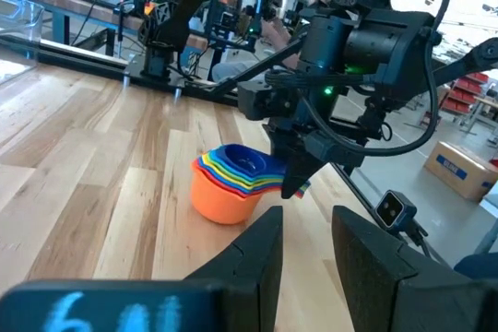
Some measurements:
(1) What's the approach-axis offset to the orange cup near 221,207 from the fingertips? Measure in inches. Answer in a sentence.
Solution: The approach depth from the fingertips to the orange cup near 221,207 is about 7.7 inches.
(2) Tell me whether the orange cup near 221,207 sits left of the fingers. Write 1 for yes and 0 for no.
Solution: 1
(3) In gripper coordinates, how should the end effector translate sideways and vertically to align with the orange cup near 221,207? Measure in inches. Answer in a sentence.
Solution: To center the orange cup near 221,207 on the tool axis, the gripper moves 3.1 inches left and 3.8 inches down.
